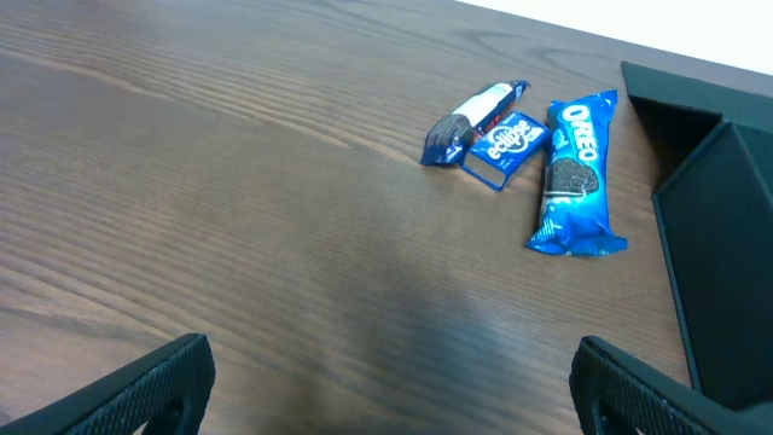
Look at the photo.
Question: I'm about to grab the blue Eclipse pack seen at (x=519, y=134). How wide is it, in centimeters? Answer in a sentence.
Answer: Measured across, the blue Eclipse pack seen at (x=519, y=134) comes to 3.5 cm.

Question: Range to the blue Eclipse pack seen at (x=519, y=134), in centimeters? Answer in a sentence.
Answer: The blue Eclipse pack seen at (x=519, y=134) lies at roughly 31.7 cm from the camera.

